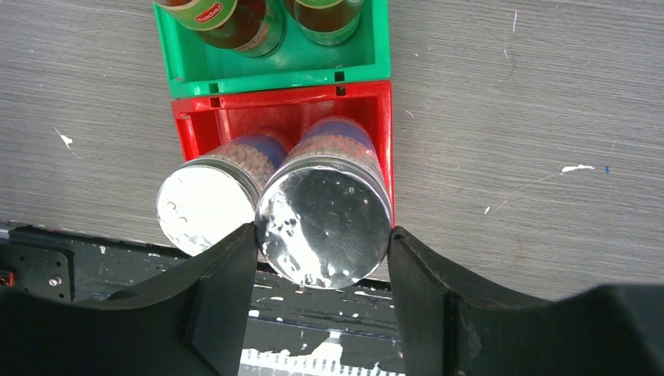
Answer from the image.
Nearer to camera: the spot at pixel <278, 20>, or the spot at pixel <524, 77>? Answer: That would be the spot at pixel <278, 20>.
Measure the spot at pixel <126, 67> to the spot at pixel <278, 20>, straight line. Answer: The distance is about 16.0 centimetres.
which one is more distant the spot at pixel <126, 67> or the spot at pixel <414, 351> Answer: It would be the spot at pixel <126, 67>.
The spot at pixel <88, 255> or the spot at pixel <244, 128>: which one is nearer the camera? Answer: The spot at pixel <244, 128>.
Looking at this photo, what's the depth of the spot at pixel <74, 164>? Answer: Roughly 34.1 centimetres from the viewpoint.
